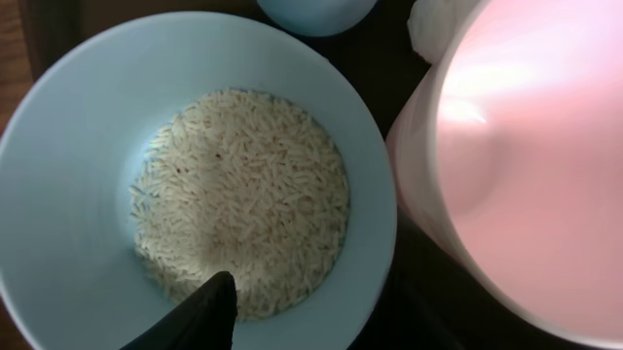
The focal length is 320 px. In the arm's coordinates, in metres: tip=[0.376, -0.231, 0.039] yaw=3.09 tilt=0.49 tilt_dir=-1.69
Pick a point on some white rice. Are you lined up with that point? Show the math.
White rice: at (244, 195)
Going straight down, the gripper lands at: (308, 262)
Offset right in the picture ~ -0.026 m
Offset up in the picture ~ 0.027 m
Picture right, in the arm's axes = (cos(yaw), sin(yaw)) = (cos(3.09), sin(3.09)) = (-0.999, 0.052)
Picture up, in the arm's axes = (-sin(yaw), cos(yaw)) = (-0.052, -0.999)
Move = offset right * picture right + offset up * picture up = -0.026 * (-0.999, 0.052) + 0.027 * (-0.052, -0.999) = (0.025, -0.028) m
New position = tip + move = (0.376, -0.231) + (0.025, -0.028) = (0.401, -0.259) m
Length of the move = sqrt(0.025**2 + (-0.028)**2) = 0.038 m
Lined up (within 0.02 m)? 0.038 >= 0.02, so no
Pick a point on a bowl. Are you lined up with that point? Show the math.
Bowl: at (58, 195)
Going straight down, the gripper lands at: (308, 262)
Offset right in the picture ~ -0.087 m
Offset up in the picture ~ 0.027 m
Picture right, in the arm's axes = (cos(yaw), sin(yaw)) = (cos(3.09), sin(3.09)) = (-0.999, 0.052)
Picture up, in the arm's axes = (-sin(yaw), cos(yaw)) = (-0.052, -0.999)
Move = offset right * picture right + offset up * picture up = -0.087 * (-0.999, 0.052) + 0.027 * (-0.052, -0.999) = (0.086, -0.031) m
New position = tip + move = (0.376, -0.231) + (0.086, -0.031) = (0.462, -0.262) m
Length of the move = sqrt(0.086**2 + (-0.031)**2) = 0.091 m
Lined up (within 0.02 m)? 0.091 >= 0.02, so no
